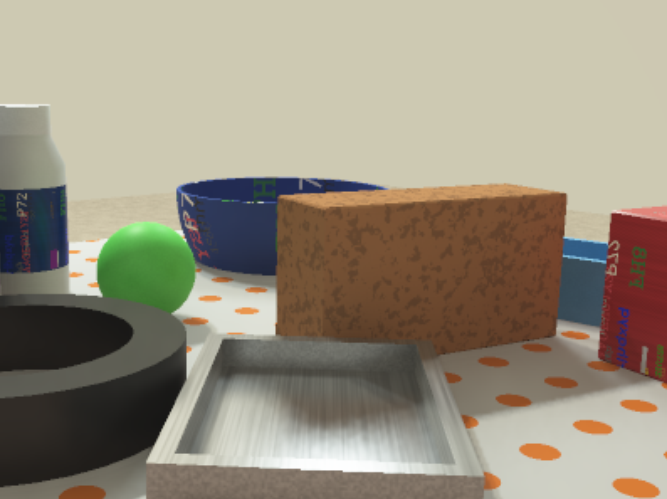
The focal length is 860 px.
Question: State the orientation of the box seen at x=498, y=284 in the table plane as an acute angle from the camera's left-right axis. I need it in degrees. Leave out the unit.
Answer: 31

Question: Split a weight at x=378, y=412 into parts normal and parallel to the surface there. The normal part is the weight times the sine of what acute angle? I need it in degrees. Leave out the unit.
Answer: 90

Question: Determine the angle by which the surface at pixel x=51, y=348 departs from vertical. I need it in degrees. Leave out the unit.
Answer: 0

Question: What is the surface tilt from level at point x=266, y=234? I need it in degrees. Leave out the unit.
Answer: 79

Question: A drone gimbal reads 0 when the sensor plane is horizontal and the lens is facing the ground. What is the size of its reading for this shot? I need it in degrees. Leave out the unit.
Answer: 79

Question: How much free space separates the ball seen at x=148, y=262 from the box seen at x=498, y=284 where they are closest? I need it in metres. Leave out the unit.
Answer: 0.047

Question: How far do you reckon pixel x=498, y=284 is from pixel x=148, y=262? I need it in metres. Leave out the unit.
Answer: 0.141

